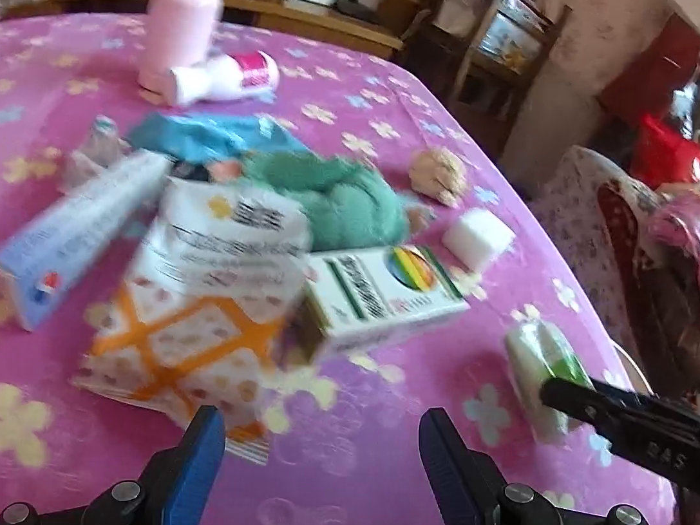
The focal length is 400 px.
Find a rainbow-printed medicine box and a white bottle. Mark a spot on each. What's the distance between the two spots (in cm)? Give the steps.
Rainbow-printed medicine box: pixel (367, 299), depth: about 20.4 cm
White bottle: pixel (231, 75), depth: about 31.3 cm
Offset in the image plane: about 24.2 cm
Depth offset = 31.3 - 20.4 = 10.9 cm
Straight-line distance = sqrt(offset in the image plane^2 + depth offset^2) = sqrt(24.2^2 + 10.9^2) = 26.5 cm
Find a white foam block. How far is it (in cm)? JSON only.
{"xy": [478, 238], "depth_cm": 28.5}
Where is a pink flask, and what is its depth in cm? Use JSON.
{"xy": [185, 8], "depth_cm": 25.7}
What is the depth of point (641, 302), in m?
0.65
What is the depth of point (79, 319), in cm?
17.0
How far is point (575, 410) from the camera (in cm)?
18.1
